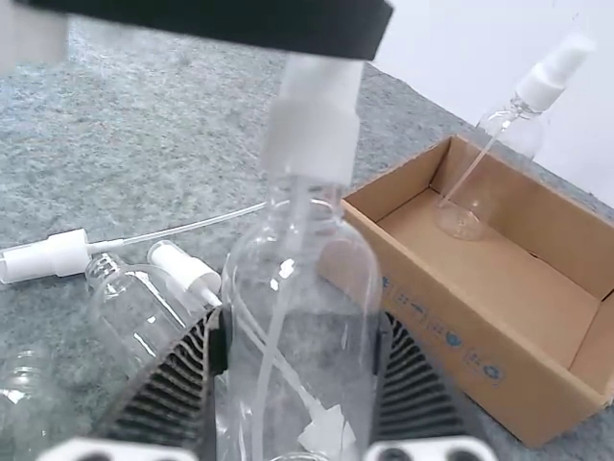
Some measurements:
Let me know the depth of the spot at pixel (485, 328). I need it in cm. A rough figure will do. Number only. 20
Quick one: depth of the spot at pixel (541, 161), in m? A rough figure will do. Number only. 0.44
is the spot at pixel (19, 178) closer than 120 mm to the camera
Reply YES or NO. NO.
